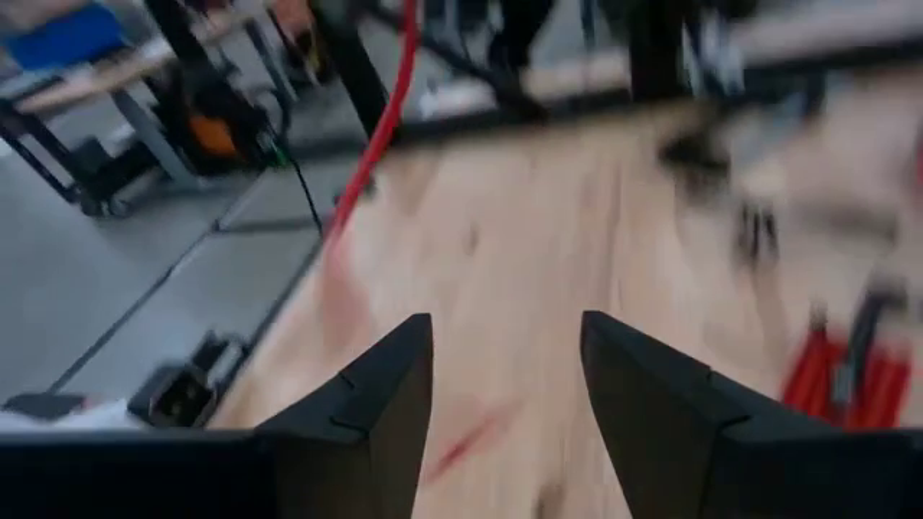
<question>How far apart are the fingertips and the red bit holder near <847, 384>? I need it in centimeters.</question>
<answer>22.8</answer>
